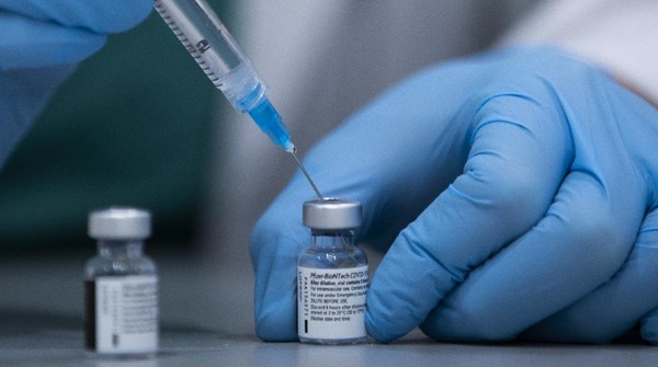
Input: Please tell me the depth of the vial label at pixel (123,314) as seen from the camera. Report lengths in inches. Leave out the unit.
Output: 13.0
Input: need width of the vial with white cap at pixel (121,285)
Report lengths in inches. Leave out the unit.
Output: 0.7
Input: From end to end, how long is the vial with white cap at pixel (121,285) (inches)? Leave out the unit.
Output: 1.3
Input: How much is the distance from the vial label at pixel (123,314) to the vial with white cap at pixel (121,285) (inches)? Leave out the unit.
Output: 0.3
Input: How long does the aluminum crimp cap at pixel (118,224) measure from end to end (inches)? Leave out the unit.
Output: 0.6
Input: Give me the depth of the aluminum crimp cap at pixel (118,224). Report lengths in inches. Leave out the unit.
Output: 13.1
